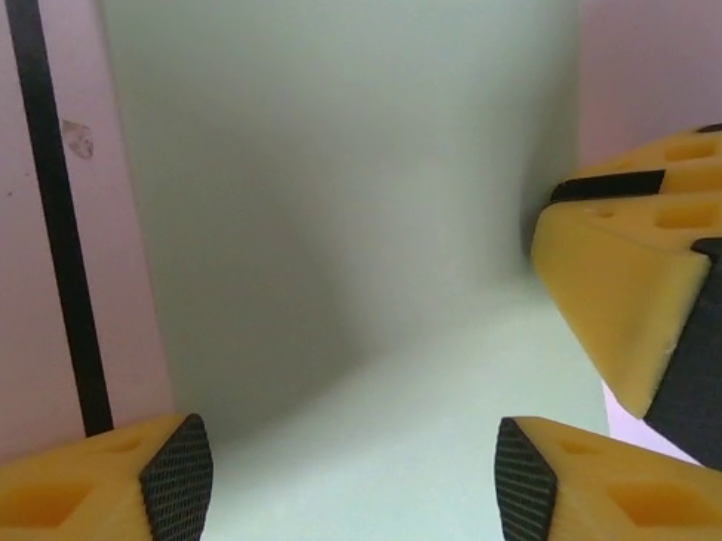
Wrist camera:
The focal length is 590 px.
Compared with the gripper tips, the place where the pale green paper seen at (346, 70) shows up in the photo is higher.
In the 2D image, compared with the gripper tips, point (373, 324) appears higher.
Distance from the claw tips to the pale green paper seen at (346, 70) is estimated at 0.06 meters.
